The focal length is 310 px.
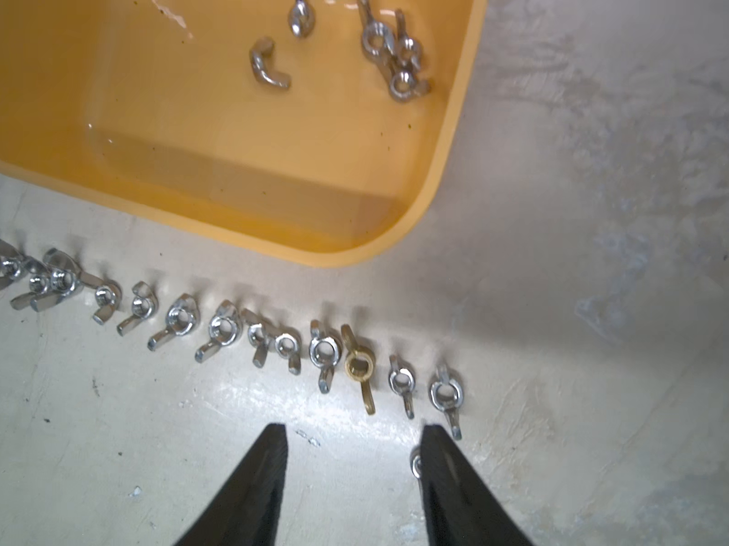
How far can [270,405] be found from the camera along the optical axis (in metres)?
0.203

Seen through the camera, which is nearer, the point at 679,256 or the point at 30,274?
the point at 679,256

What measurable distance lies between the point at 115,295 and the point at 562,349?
0.293 metres

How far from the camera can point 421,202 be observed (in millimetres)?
127

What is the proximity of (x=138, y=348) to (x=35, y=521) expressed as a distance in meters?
0.141

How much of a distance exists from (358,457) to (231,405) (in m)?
0.090

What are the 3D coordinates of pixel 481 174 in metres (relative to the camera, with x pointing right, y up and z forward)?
(0.071, 0.056, 0.191)

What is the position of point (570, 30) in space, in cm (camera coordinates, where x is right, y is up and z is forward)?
(12.2, 13.5, 18.7)

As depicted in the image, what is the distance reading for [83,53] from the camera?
0.639ft

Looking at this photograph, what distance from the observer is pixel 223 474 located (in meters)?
0.205

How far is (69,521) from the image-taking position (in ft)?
0.694

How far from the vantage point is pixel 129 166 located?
0.668 feet

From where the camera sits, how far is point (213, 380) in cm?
20.6

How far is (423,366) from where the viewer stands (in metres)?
0.195

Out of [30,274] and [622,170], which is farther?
[30,274]

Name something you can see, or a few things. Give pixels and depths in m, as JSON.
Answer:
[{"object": "worktop", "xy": [585, 331], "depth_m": 0.189}]

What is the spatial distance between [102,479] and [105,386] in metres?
0.061
